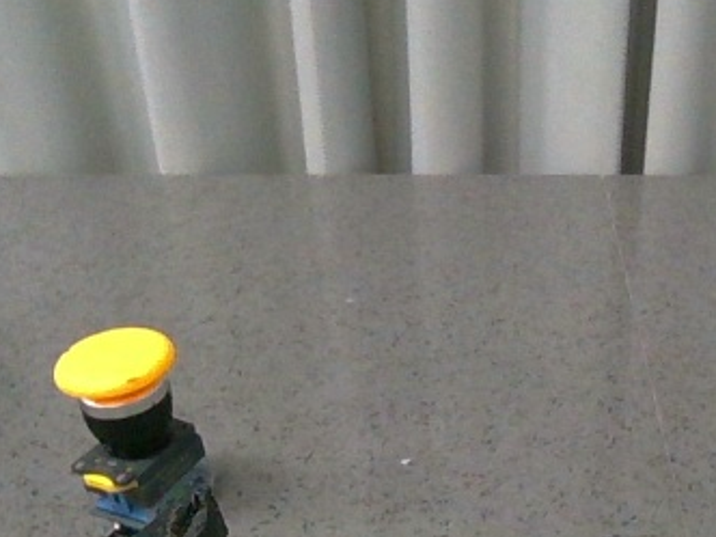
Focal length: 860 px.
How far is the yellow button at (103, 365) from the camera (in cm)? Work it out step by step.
True size ≈ 3.7 cm
Edges: (57, 365), (171, 365)
Size in the image = 171 - 57 = 114 px
Distance = focal length · true size / size in the image = 860 · 3.7 / 114 = 27.9 cm
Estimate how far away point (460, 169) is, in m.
0.680
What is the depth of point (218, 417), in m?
0.388
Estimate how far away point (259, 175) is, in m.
0.660
